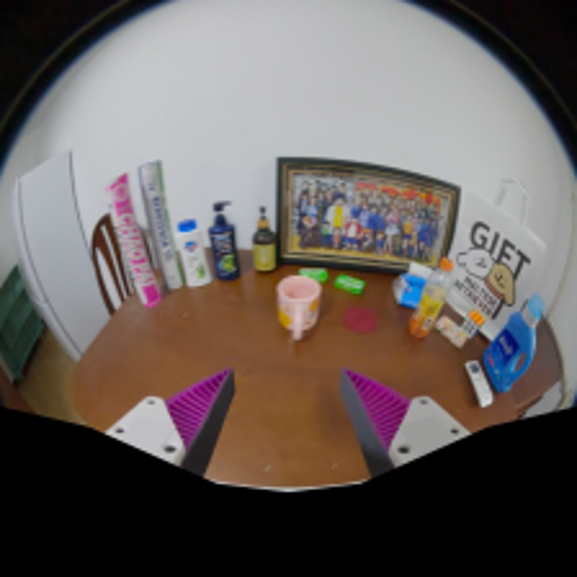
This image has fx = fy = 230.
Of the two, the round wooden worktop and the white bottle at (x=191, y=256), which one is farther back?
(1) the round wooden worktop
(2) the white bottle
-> 2
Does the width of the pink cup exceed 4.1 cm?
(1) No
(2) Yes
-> 2
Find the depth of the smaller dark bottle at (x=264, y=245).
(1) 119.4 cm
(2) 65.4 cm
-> 2
